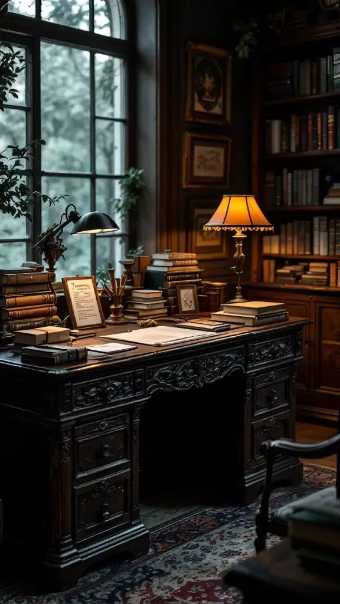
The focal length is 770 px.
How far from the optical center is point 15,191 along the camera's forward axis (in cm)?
346

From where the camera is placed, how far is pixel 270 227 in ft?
14.2

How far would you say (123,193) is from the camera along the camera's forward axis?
15.7 feet

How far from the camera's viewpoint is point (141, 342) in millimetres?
3463

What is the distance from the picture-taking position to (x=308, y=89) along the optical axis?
523 cm

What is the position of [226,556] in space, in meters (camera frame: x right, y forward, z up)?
(0.24, 3.30, -1.10)

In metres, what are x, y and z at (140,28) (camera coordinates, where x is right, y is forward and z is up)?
(-0.18, 4.75, 1.70)

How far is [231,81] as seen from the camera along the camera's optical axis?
5180mm

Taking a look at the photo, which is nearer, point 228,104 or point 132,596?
point 132,596

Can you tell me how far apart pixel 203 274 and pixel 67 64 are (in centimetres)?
160

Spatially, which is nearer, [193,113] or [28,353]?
[28,353]

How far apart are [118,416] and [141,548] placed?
60cm

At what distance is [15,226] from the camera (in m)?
4.14

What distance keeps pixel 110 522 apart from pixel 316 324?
2.50m

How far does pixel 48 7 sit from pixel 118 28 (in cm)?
61

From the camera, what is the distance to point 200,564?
3.23 m

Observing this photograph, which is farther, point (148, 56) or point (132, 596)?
point (148, 56)

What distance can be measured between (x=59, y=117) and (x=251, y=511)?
2.39m

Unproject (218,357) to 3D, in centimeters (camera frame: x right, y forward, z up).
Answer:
(24, 370, -27)

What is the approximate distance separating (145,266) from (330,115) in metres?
1.72

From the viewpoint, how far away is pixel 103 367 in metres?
3.04

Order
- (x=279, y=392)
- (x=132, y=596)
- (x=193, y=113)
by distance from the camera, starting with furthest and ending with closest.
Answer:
(x=193, y=113) → (x=279, y=392) → (x=132, y=596)

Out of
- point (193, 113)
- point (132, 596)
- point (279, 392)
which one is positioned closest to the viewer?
point (132, 596)
